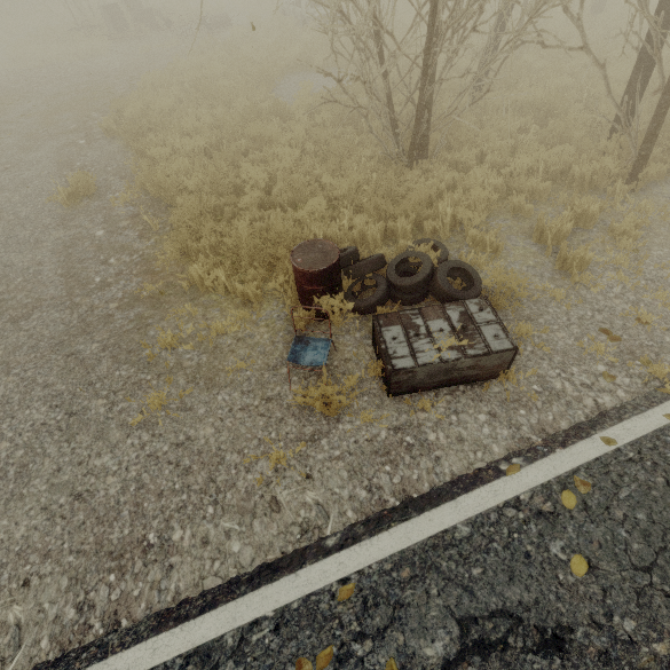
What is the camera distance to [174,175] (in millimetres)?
7426

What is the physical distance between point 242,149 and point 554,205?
6.30 meters

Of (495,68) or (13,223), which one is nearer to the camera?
(13,223)

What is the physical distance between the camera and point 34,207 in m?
7.60

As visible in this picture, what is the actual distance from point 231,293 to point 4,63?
20.2 m

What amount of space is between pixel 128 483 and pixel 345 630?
237 centimetres

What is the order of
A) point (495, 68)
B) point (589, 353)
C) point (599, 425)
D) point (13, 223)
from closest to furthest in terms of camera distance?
point (599, 425), point (589, 353), point (13, 223), point (495, 68)

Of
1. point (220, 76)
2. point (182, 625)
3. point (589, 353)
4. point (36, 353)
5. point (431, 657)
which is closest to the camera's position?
point (431, 657)

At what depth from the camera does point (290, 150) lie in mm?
7128

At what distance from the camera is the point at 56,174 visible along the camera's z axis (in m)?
8.52

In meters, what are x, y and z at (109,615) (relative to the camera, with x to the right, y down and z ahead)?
(-1.76, 2.19, 2.93)

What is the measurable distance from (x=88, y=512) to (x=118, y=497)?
10.6 inches

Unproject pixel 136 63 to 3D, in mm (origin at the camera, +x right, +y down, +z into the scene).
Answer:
(-8052, -11044, 14482)

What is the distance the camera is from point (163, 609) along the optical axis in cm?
292

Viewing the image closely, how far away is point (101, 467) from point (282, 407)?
6.19ft

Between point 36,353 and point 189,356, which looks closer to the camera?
point 189,356

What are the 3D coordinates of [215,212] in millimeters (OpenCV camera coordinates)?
(-2248, -2321, 6828)

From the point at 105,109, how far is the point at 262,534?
13.6 metres

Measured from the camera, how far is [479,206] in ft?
19.0

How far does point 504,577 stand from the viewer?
2768mm

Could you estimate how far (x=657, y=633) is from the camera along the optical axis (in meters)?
2.49

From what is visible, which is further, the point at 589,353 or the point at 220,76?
the point at 220,76

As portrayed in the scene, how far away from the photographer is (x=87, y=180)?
7.59 m
